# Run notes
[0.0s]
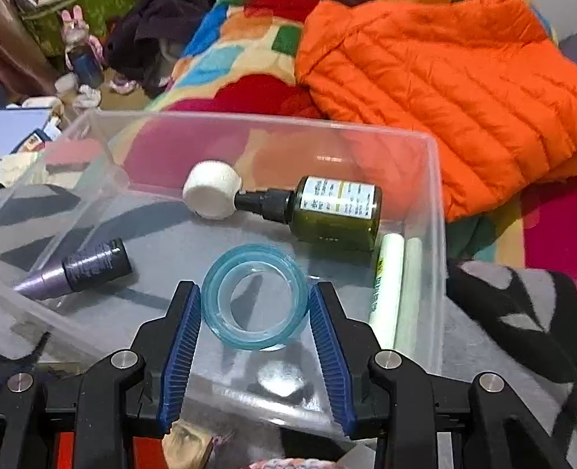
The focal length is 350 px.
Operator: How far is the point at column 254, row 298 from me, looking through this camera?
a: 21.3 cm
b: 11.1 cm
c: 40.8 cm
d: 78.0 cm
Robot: a
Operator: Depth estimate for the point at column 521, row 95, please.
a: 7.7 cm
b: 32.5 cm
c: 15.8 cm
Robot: b
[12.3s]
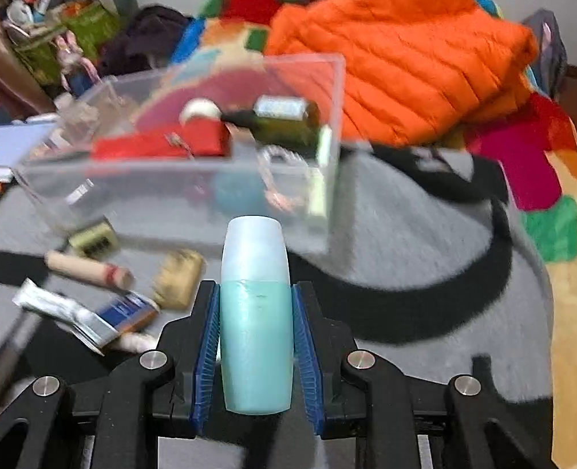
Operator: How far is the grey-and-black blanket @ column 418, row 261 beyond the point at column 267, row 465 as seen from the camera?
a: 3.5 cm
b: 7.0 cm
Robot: b
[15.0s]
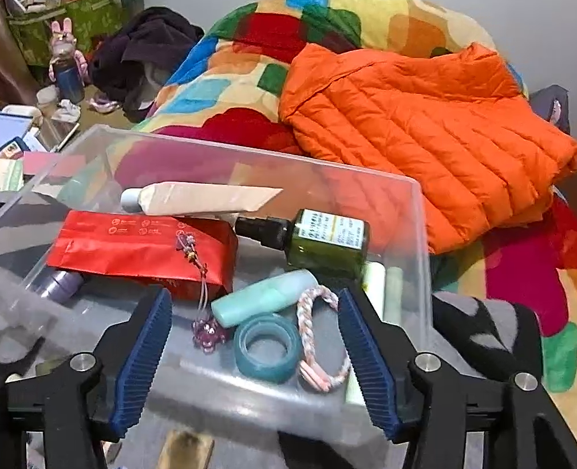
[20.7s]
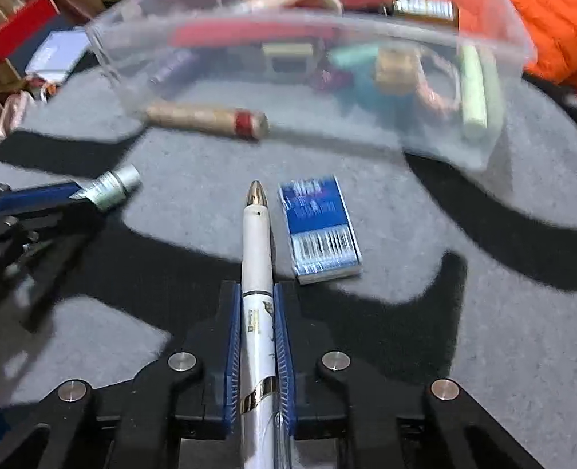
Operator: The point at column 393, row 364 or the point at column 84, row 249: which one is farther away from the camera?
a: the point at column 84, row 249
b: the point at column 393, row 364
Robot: a
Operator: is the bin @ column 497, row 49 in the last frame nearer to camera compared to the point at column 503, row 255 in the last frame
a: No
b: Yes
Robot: b
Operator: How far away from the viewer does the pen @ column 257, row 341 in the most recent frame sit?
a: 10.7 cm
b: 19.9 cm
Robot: a
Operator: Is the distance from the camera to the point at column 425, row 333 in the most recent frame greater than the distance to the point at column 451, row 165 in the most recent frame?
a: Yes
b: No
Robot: b
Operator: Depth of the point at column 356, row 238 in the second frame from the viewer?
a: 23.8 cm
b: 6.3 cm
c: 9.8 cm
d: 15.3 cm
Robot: a
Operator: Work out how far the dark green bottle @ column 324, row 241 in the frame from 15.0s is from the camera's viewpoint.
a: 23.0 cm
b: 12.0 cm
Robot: a
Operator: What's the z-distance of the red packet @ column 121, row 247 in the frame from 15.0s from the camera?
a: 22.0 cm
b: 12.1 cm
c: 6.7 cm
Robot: a
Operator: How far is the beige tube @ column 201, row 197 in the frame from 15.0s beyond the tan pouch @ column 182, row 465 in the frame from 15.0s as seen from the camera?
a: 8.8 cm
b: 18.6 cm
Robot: a
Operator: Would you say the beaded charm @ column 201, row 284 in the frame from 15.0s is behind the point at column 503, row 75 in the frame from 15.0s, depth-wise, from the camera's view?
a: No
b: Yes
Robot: a
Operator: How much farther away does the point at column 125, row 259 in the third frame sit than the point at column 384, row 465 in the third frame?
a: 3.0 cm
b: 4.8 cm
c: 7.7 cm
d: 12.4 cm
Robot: b
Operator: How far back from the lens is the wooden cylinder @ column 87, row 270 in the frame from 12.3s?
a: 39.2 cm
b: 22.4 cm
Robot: b
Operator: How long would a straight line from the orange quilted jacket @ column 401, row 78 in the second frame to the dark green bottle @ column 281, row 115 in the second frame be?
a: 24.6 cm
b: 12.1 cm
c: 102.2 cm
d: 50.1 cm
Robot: a
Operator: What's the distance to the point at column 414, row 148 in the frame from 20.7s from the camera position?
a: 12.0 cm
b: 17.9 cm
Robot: b
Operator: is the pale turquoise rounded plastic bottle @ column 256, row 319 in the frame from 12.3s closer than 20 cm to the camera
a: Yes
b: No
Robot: a
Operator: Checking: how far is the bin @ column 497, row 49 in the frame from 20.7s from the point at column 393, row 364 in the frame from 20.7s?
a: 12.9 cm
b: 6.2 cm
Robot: a
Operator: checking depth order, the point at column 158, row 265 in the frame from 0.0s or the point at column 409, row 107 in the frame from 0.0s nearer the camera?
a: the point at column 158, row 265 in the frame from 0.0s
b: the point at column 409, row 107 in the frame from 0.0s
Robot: a
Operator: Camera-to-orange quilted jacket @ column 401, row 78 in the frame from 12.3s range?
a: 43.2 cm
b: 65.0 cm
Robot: a
